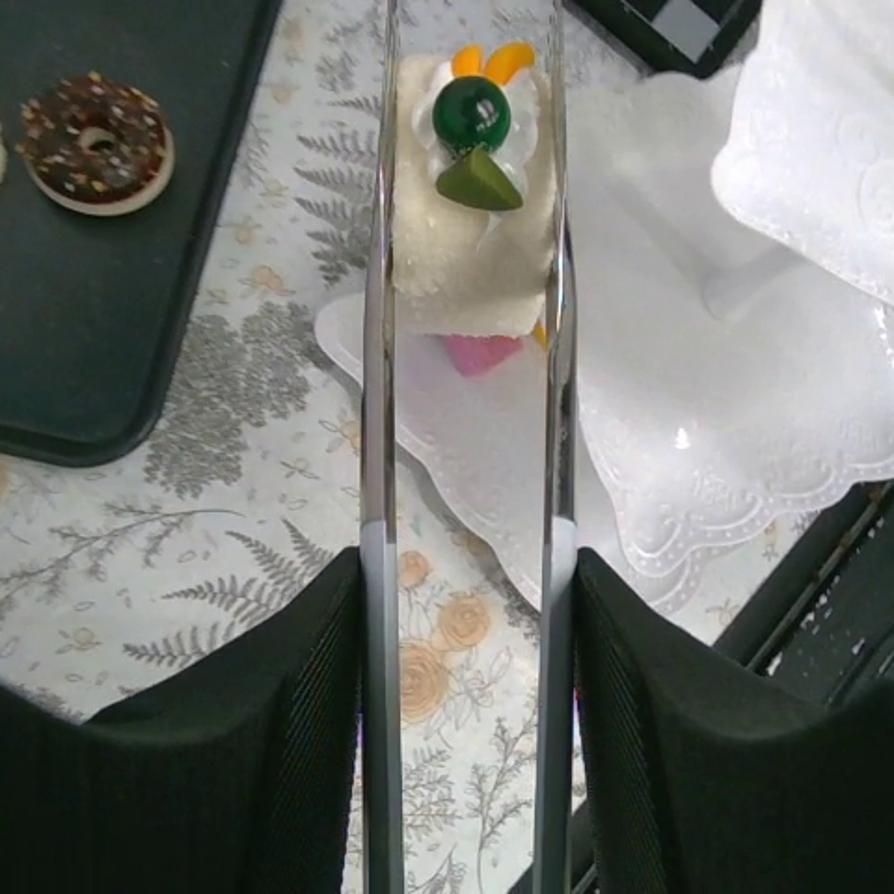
Query: the doughnut seen at column 95, row 148 how wide
Roughly is fine.
Result: About 7 centimeters
